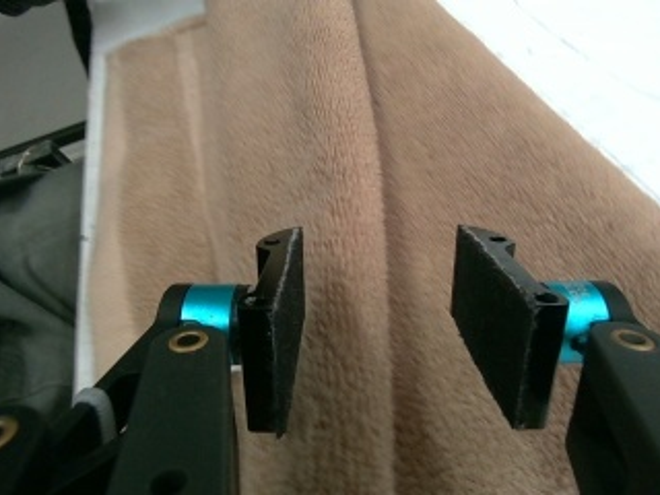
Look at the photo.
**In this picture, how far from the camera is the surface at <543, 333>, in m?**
0.072

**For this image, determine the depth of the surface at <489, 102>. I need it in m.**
0.212

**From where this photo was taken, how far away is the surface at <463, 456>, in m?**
0.135

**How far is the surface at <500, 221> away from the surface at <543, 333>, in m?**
0.115

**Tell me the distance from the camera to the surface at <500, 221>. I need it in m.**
0.180

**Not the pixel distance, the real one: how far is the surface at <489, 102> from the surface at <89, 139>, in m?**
0.234

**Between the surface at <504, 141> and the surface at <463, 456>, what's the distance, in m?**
0.134

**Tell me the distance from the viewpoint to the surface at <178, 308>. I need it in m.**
0.078

